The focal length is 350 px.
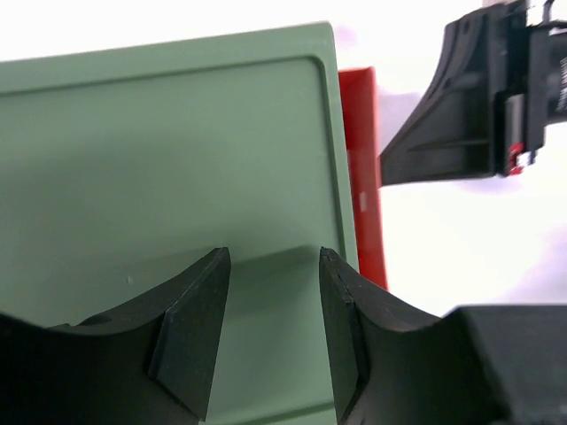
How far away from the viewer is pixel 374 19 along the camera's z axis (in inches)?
13.61

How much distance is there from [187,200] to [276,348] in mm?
80

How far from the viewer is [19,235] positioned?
13.8 cm

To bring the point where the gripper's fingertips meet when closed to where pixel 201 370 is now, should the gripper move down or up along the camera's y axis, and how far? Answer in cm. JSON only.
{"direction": "down", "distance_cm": 2.9}

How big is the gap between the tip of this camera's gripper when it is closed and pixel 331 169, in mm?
45

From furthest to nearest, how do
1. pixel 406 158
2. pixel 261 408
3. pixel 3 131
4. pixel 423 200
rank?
pixel 423 200, pixel 406 158, pixel 261 408, pixel 3 131

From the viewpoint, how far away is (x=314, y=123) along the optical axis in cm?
14.5

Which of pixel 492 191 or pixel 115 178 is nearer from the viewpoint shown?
pixel 115 178

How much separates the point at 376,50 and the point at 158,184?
297mm

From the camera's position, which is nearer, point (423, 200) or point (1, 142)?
point (1, 142)

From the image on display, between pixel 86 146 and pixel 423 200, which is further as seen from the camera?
pixel 423 200

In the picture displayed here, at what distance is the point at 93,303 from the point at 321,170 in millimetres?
113

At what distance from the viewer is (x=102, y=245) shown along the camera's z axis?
0.470 feet

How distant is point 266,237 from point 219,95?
6.2 centimetres

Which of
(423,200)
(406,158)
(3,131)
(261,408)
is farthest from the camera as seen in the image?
(423,200)

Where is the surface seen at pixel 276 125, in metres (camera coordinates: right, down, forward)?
(-0.004, -0.036, 0.143)

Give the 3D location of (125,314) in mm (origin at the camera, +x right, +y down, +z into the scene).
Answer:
(-36, 23, 78)

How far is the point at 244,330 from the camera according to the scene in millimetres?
159

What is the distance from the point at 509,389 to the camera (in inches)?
1.18

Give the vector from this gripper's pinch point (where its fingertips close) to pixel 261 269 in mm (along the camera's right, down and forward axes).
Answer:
(-4, 7, 5)

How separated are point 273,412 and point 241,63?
159 millimetres

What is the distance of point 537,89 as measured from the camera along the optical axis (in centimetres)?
19.8

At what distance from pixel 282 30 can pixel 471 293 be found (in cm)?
39.7

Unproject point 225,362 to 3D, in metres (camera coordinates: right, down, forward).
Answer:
(-0.028, 0.070, 0.160)

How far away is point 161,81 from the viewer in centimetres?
13.4

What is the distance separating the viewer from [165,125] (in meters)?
0.14

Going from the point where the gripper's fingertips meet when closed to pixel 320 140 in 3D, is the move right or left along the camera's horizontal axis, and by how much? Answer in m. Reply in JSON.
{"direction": "right", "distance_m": 0.021}
